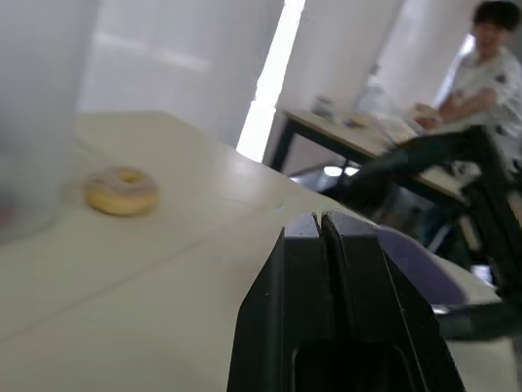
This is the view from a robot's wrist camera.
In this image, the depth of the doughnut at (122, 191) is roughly 44 cm.
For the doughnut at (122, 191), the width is 9 cm.
